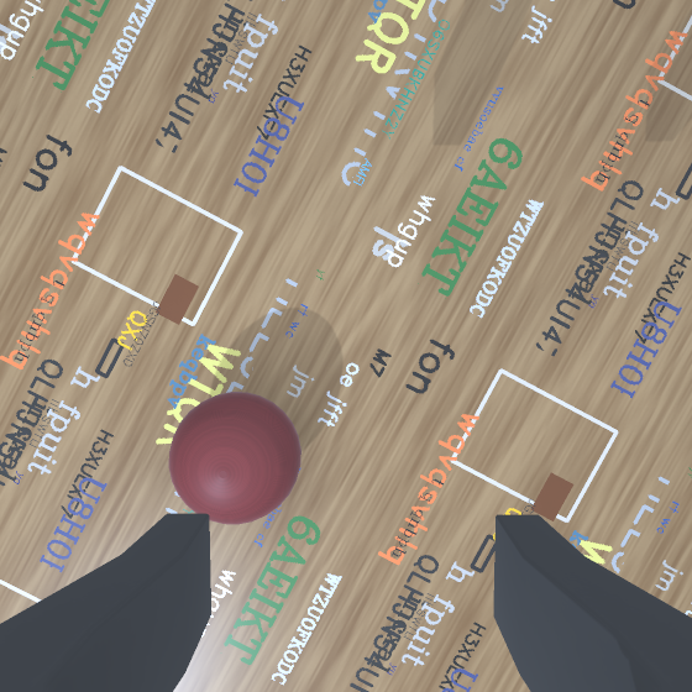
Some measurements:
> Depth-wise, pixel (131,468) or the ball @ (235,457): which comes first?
ball @ (235,457)
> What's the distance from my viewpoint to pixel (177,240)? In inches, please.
10.2
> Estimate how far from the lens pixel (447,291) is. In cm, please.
26.0
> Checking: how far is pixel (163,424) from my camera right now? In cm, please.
26.2
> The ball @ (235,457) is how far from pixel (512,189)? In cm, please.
16.9
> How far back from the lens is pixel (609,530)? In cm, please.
26.6
